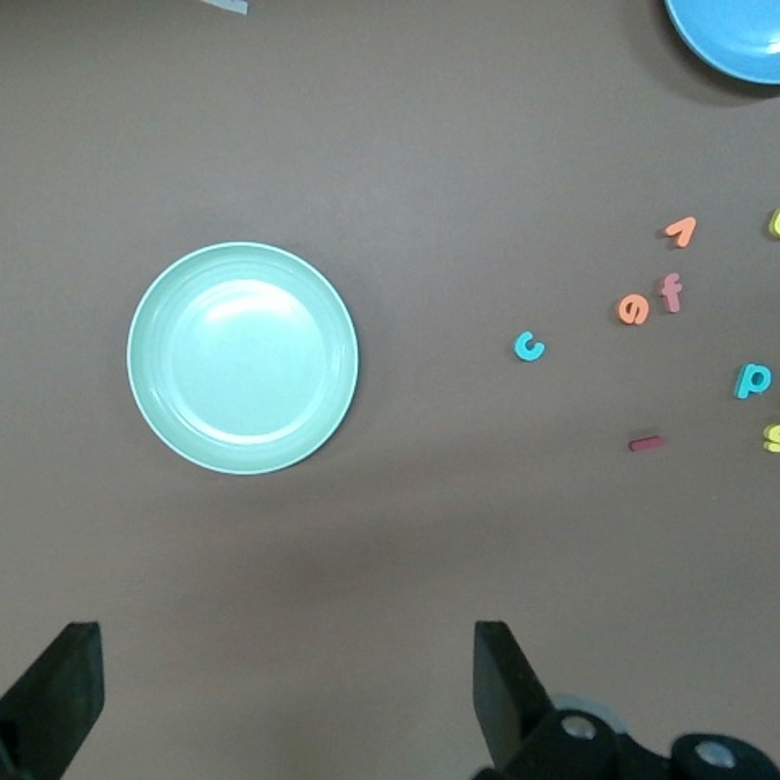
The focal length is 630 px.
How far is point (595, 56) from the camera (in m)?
0.524
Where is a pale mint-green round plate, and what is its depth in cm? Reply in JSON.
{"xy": [244, 342], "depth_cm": 55.2}
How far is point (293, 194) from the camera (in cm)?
54.2
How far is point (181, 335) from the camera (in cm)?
55.2
